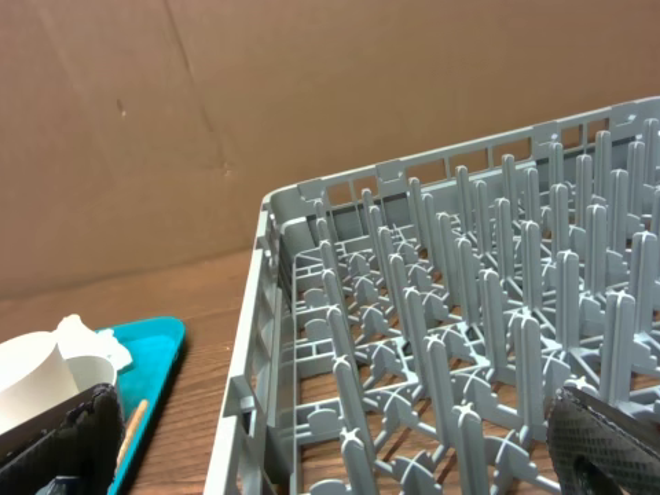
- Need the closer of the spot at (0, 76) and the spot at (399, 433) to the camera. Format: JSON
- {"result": "spot at (399, 433)"}
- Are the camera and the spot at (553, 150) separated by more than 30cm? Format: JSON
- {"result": true}
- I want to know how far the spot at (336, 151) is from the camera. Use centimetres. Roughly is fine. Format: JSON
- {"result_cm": 59}
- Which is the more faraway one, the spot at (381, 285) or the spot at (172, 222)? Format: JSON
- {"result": "spot at (172, 222)"}
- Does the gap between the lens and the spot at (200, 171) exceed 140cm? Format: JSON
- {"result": false}
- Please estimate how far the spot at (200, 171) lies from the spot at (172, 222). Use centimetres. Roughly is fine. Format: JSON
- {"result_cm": 9}
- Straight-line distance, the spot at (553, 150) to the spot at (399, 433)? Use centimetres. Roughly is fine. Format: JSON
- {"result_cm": 35}
